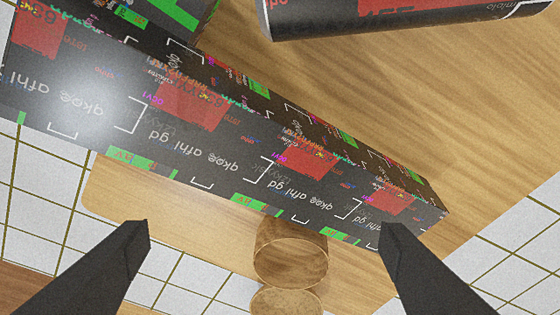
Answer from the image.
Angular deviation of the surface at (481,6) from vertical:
52 degrees
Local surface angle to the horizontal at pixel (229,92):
89 degrees
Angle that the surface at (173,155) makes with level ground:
13 degrees
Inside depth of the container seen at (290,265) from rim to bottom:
24 millimeters
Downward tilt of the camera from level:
58 degrees
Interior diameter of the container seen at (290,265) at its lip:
59 millimeters
